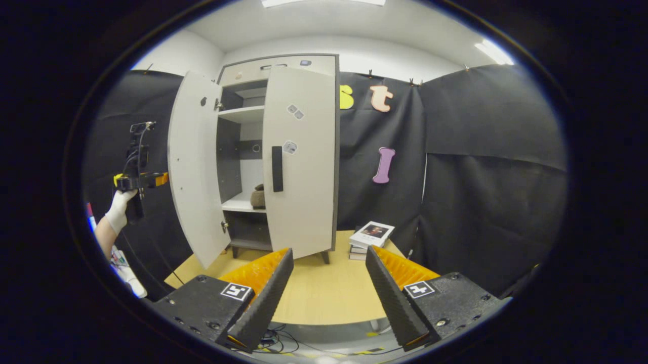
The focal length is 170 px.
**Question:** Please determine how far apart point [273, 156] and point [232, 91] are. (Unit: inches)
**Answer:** About 18 inches

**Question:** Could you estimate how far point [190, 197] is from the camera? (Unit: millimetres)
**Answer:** About 372 millimetres

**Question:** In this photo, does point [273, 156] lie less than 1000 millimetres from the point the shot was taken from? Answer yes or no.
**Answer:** Yes

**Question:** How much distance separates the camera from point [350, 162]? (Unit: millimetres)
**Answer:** About 1109 millimetres

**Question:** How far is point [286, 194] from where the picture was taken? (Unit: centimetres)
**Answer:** About 51 centimetres

